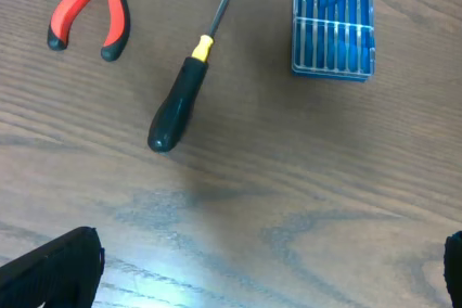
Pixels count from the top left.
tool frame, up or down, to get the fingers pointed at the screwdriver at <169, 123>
down

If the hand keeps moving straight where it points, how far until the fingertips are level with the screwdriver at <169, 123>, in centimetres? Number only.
16.3

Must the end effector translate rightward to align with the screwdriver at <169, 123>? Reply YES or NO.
NO

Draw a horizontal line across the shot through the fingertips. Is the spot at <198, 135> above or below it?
above

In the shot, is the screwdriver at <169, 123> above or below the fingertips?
above

